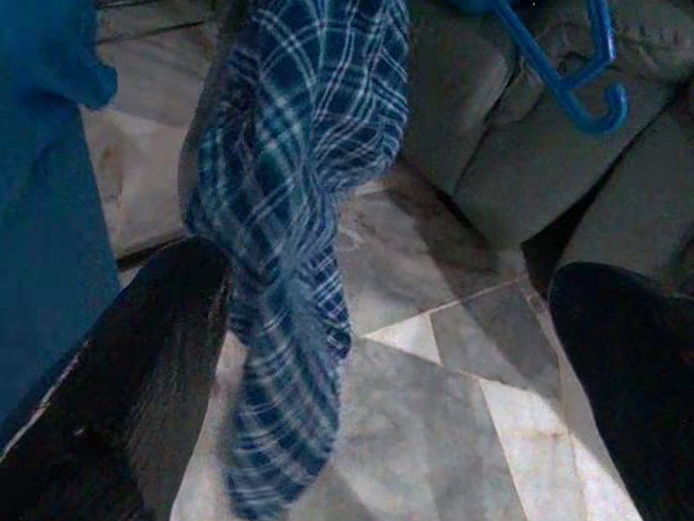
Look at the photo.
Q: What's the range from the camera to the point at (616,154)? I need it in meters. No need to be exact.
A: About 0.74m from the camera.
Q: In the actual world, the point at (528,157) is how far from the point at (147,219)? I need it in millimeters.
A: About 690mm apart.
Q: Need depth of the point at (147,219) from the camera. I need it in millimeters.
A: Around 946mm.
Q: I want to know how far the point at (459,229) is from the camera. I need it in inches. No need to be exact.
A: 42in from the camera.
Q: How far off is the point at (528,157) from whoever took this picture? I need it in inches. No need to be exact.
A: It's roughly 33in from the lens.
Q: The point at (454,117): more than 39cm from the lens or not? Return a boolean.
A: True
